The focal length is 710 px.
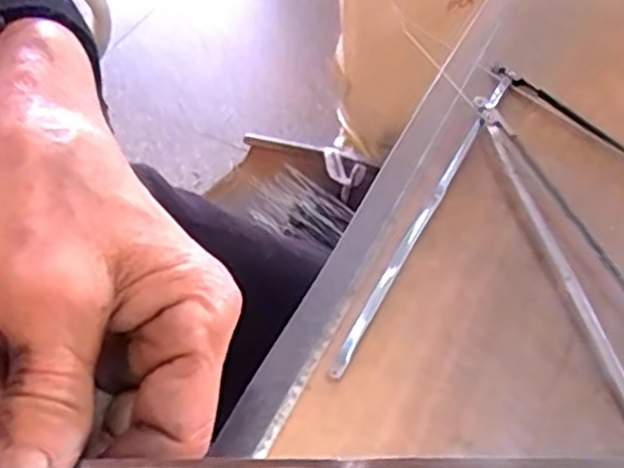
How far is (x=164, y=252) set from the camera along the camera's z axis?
20.7 centimetres

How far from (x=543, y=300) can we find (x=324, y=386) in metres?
0.093

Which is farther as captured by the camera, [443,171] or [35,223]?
[443,171]

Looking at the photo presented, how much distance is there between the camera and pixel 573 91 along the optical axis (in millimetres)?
334

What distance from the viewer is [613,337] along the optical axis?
0.825ft

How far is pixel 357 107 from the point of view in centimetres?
103.0

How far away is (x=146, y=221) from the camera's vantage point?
210mm

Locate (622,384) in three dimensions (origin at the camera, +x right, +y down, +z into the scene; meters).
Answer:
(0.110, 0.053, 0.238)

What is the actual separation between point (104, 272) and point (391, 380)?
104 mm

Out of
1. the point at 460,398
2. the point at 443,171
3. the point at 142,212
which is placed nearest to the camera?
the point at 142,212

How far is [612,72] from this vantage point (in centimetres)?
35.2

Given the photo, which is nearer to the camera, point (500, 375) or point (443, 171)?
point (500, 375)

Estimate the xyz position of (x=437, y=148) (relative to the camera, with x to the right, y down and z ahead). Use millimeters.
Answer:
(57, -38, 316)

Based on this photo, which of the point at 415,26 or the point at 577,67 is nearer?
the point at 577,67

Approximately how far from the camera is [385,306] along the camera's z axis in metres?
0.264

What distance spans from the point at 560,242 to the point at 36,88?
0.642ft

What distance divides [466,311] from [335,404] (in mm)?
63

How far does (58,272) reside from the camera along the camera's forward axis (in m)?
0.191

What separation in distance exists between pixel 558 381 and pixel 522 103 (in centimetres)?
14.7

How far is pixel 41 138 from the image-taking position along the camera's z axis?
212 mm

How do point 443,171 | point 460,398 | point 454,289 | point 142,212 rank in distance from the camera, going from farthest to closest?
point 443,171 → point 454,289 → point 460,398 → point 142,212

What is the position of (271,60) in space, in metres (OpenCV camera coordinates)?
(-0.077, -0.346, 1.464)

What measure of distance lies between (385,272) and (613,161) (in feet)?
0.414
